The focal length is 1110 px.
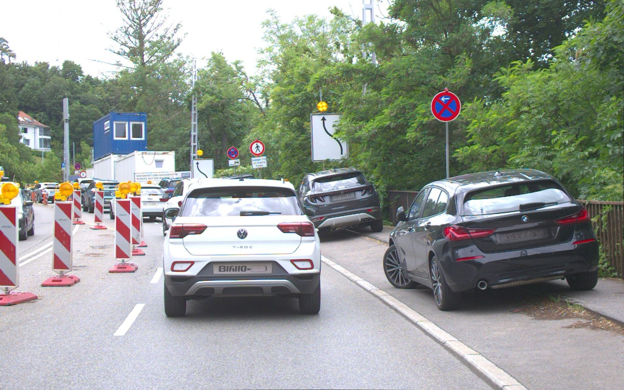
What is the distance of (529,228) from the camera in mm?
11734

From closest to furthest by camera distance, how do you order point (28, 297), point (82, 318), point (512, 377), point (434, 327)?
point (512, 377) < point (434, 327) < point (82, 318) < point (28, 297)

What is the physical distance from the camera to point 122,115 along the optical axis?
7455 centimetres

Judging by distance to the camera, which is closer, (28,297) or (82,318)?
(82,318)

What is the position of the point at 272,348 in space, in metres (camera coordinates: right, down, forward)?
(-0.34, 1.44, 10.28)

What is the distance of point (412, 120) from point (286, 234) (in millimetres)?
15858

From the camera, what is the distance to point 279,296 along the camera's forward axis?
460 inches

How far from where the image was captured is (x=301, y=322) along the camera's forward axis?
39.6 ft

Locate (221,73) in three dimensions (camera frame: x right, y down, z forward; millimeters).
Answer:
(-5422, -7142, 68084)

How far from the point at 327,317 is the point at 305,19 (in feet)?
135

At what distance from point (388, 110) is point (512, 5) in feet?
22.4

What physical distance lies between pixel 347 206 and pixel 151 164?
42.8 metres

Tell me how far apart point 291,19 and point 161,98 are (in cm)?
2494

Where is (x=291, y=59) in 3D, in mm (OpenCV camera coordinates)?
(-879, -6020, 51498)

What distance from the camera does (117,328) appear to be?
38.4ft

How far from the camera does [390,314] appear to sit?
12.7 meters

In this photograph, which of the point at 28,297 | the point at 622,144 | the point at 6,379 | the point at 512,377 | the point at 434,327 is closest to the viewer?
the point at 512,377

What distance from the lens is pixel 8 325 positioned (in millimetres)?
12167

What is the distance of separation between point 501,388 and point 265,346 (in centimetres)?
302

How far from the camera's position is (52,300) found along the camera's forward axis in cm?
1476

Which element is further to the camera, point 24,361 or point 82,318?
point 82,318

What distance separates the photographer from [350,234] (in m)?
28.1

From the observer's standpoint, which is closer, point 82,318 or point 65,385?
point 65,385
